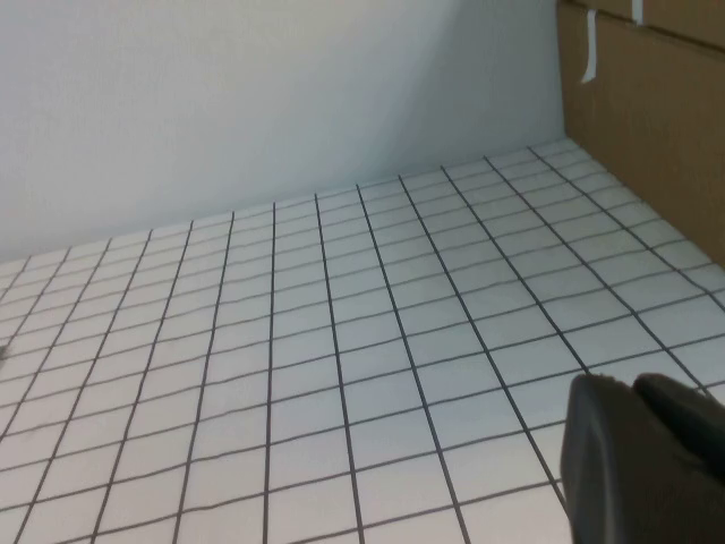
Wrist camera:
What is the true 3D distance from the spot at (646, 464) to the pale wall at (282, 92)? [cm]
approx. 64.4 centimeters

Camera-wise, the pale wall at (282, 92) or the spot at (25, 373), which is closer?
the spot at (25, 373)

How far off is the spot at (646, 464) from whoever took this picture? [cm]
approx. 8.8 centimeters

